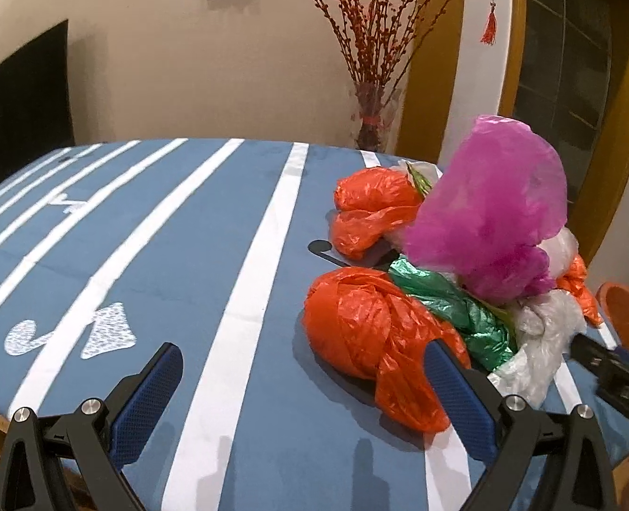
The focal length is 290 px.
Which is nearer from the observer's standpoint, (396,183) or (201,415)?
(201,415)

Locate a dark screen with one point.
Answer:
[18,106]

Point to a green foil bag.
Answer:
[456,303]

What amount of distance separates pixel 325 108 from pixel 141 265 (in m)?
0.85

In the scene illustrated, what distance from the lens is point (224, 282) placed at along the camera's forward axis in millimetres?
216

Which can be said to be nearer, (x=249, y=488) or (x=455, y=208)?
(x=249, y=488)

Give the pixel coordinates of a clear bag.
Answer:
(541, 336)

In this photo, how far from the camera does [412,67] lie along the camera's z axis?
749 millimetres

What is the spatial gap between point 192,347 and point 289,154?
1.314 ft

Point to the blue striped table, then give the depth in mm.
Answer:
(164, 247), 243 mm

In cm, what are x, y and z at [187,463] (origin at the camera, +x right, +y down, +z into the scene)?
(-6.3, 10.4, 10.7)

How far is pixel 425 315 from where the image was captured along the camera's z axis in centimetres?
14.0

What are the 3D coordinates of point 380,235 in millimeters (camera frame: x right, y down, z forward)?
(56, -17, 242)

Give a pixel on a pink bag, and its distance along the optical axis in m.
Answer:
[494,204], 0.146 m

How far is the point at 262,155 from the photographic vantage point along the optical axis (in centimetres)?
47.4

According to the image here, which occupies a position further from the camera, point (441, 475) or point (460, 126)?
point (460, 126)

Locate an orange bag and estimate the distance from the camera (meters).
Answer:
(371, 331), 0.141 meters

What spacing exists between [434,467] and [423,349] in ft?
0.23

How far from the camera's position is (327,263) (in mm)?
249

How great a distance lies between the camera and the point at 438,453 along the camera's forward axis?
0.12 metres

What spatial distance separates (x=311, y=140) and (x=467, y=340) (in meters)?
0.90

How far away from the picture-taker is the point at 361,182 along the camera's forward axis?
10.69 inches

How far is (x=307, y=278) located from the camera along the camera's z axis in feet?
0.76
